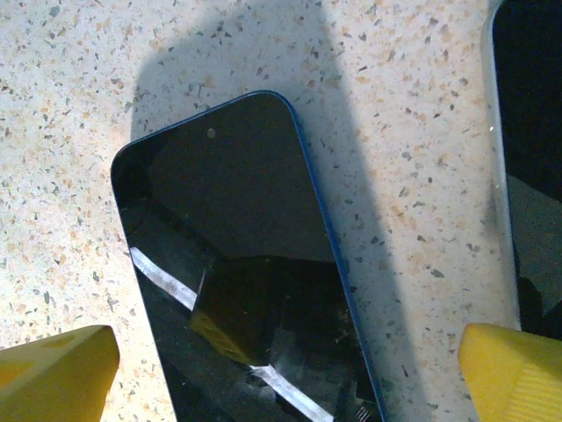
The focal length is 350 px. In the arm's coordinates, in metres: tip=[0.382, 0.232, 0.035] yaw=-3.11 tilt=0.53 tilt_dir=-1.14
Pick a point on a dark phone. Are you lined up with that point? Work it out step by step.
Dark phone: pixel (247, 265)
Going straight down, the gripper lands at: (299, 324)
Offset right in the image ~ -0.017 m
Offset up in the image ~ 0.019 m
Image right, in the arm's axes = (cos(yaw), sin(yaw)) = (cos(-3.11), sin(-3.11)) = (-1.000, -0.032)
Image up, in the arm's axes = (-sin(yaw), cos(yaw)) = (0.032, -1.000)
Move = offset right * image right + offset up * image up = -0.017 * (-1.000, -0.032) + 0.019 * (0.032, -1.000) = (0.018, -0.018) m
Goal = tip + move = (0.382, 0.232) + (0.018, -0.018) = (0.400, 0.214) m
Distance to move = sqrt(0.018**2 + (-0.018)**2) = 0.025 m
Lined up (within 0.02 m)? 0.025 >= 0.02, so no
